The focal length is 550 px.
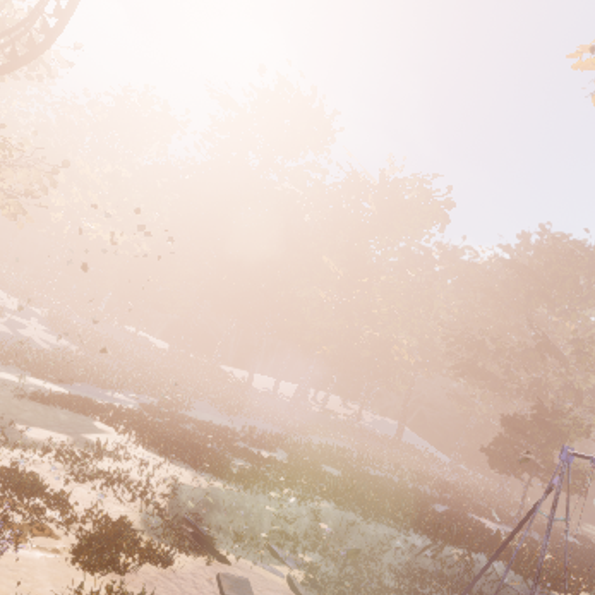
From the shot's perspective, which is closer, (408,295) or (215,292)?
(215,292)

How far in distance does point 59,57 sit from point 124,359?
2947 cm

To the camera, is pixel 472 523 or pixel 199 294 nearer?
pixel 472 523

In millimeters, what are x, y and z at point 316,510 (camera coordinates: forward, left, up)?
(22682, -714, -8763)

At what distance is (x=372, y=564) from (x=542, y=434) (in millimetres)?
22501

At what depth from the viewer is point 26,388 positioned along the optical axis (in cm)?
2746

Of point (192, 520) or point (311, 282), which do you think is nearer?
point (192, 520)

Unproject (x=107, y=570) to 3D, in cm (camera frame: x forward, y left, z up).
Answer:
(1219, 434, -618)

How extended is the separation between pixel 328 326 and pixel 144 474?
161 feet

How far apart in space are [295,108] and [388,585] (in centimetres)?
6260

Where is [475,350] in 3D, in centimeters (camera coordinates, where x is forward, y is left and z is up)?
(5778, -1822, -547)

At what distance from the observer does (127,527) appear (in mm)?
14353

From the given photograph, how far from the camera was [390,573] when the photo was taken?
19834 mm

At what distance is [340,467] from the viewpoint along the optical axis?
38.4m

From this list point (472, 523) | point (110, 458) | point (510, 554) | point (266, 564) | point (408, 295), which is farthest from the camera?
point (408, 295)

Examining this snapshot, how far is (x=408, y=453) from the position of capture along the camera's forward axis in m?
75.4

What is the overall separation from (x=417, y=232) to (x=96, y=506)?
65.6m

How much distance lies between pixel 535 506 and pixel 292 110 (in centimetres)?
6267

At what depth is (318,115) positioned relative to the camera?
236 ft

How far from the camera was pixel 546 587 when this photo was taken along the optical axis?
2108 cm

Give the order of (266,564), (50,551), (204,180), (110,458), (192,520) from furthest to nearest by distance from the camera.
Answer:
1. (204,180)
2. (110,458)
3. (192,520)
4. (266,564)
5. (50,551)

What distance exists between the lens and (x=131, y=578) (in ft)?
40.7

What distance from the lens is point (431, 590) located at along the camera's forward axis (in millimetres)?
19758
